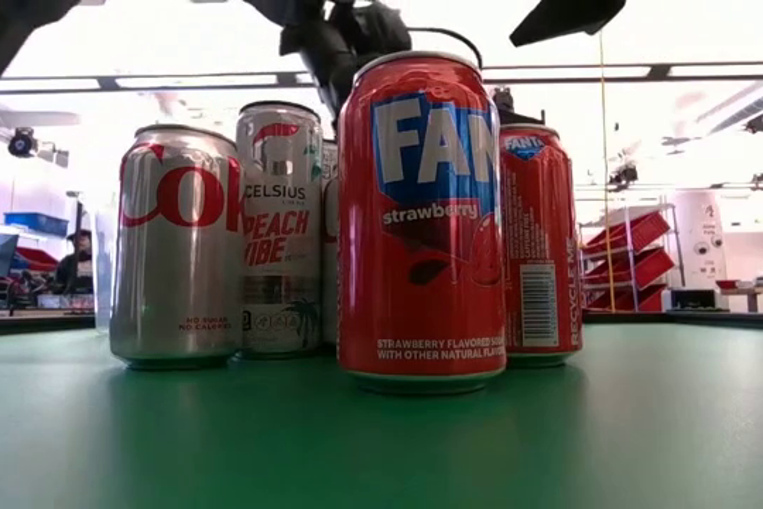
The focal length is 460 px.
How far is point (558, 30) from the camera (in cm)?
34.8
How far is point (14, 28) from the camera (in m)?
0.429
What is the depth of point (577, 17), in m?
0.349
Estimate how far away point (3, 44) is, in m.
0.424
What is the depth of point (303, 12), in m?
0.527
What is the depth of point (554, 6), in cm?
34.8
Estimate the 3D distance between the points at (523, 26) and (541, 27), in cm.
1.4
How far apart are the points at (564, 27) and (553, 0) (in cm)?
2.2
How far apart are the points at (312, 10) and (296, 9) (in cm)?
2.3
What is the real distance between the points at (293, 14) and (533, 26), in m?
0.303
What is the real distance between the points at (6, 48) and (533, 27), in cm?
47.3
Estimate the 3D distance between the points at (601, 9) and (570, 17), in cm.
2.6
